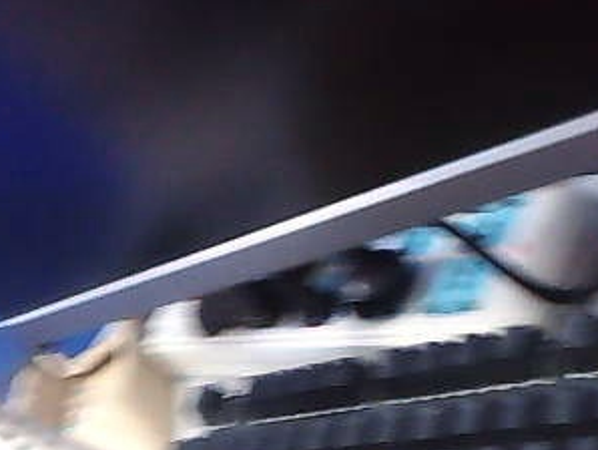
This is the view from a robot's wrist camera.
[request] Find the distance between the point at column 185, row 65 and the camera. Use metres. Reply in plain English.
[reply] In this image, the depth of the point at column 185, row 65 is roughly 0.257 m.
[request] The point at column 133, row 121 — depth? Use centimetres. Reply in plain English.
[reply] Seen from the camera, the point at column 133, row 121 lies at a depth of 28.0 cm.
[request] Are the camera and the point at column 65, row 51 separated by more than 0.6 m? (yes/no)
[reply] No
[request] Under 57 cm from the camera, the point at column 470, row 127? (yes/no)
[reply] Yes
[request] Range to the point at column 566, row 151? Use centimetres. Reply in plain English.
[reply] The point at column 566, row 151 has a depth from the camera of 22.9 cm.
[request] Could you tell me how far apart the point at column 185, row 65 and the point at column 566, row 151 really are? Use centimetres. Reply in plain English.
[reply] The distance from the point at column 185, row 65 to the point at column 566, row 151 is 10.5 cm.
